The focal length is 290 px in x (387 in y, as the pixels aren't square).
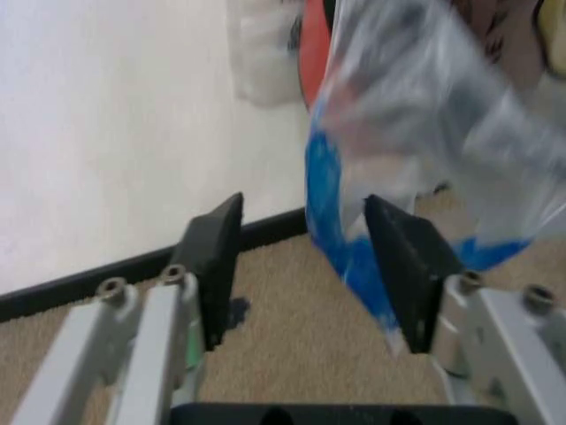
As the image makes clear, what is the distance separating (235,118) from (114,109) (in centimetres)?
16.7

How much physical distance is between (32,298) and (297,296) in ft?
1.607

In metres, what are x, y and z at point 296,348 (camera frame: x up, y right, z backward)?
(-0.161, 0.023, -0.459)

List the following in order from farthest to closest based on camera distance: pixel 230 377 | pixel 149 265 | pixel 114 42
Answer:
pixel 149 265 → pixel 230 377 → pixel 114 42

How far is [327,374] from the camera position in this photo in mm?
433

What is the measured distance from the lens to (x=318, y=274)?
530mm

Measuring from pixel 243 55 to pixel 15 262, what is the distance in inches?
18.58

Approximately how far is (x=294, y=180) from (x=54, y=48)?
363mm

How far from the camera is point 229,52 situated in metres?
0.387

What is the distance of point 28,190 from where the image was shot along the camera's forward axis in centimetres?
42.7

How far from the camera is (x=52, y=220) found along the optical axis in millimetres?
459

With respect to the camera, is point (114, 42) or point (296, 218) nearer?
point (114, 42)

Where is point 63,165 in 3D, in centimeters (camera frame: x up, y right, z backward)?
(5.4, -32.3, -41.8)

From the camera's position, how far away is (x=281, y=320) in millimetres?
487

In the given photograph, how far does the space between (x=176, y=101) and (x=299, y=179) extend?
0.226m

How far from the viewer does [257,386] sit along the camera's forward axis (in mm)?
433

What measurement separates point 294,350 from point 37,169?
1.424 feet

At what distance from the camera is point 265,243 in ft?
1.859

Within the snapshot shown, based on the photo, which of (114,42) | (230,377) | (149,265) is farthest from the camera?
(149,265)

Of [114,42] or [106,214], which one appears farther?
[106,214]

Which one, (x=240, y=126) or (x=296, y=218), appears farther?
(x=296, y=218)

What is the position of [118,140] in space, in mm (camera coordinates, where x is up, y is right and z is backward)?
(81, -239, -416)

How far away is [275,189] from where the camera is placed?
518mm
